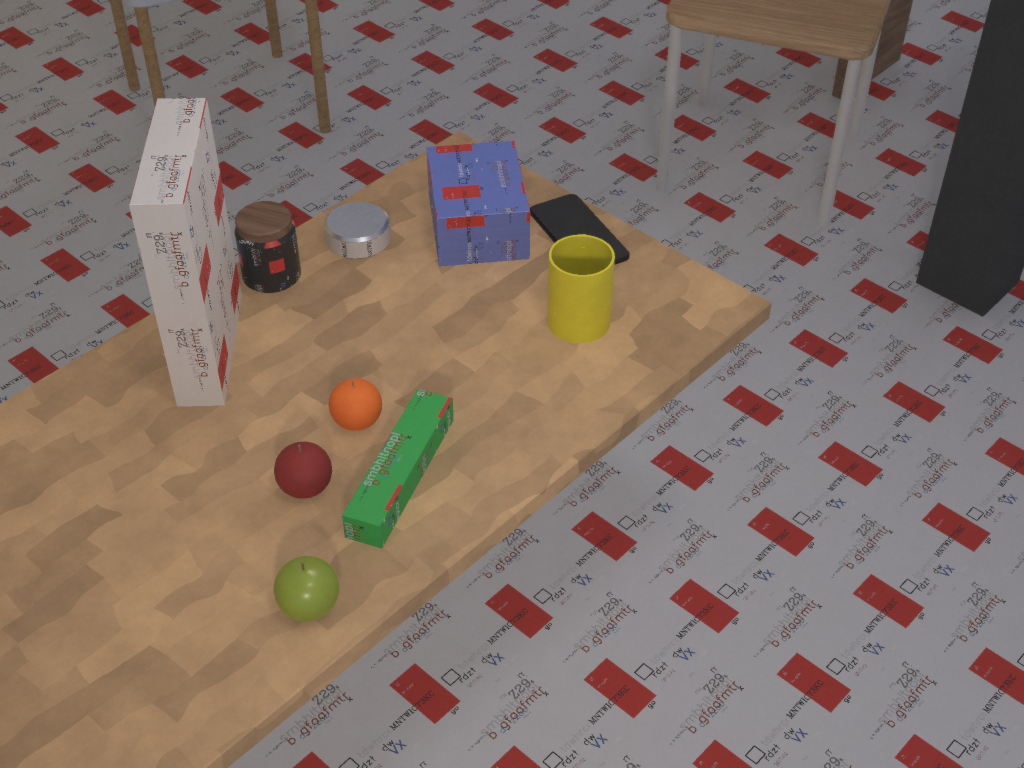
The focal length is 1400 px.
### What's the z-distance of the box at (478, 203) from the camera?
approx. 1.78 m

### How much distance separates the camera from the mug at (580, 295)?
approx. 1.66 m

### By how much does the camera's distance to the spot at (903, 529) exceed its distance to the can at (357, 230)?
approx. 0.73 m

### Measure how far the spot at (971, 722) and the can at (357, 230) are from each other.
approx. 1.28 m

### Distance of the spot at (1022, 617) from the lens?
approx. 2.40 m

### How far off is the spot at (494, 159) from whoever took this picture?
approx. 1.85 m

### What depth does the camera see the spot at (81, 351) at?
approx. 2.88 m

